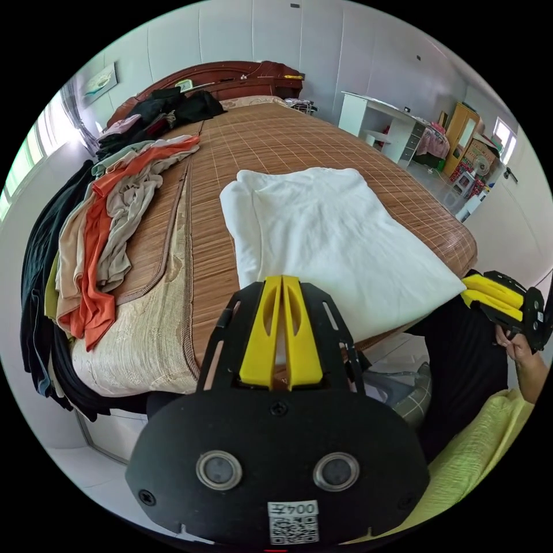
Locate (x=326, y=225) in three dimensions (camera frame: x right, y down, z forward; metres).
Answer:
(0.090, -0.106, 0.289)

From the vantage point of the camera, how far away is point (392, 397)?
303 mm

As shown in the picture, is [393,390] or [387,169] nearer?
[393,390]

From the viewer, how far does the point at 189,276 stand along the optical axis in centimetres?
26.2

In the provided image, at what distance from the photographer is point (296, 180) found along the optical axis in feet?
1.190

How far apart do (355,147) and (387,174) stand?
0.260 meters

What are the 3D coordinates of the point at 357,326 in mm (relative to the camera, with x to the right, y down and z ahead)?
(94, 53, 177)

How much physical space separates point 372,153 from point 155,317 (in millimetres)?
994

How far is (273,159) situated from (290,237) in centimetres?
40.0

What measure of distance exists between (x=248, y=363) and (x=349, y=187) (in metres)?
0.450

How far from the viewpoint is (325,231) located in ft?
0.914

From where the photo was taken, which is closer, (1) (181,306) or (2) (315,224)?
(1) (181,306)

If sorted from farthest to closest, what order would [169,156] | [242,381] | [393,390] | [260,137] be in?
[260,137]
[169,156]
[393,390]
[242,381]

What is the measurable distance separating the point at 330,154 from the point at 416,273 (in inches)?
22.69

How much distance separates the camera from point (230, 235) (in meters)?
0.310

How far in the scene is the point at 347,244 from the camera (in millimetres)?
260

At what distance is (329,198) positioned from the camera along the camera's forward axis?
33.5 cm

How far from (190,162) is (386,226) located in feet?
2.326

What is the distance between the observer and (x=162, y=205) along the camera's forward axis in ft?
1.219

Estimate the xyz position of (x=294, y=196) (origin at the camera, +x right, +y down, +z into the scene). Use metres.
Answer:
(0.036, -0.190, 0.334)

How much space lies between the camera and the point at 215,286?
0.246 metres

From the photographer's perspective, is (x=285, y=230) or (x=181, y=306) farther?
(x=285, y=230)

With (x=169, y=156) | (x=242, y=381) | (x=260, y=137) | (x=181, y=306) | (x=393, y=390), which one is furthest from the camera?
(x=260, y=137)
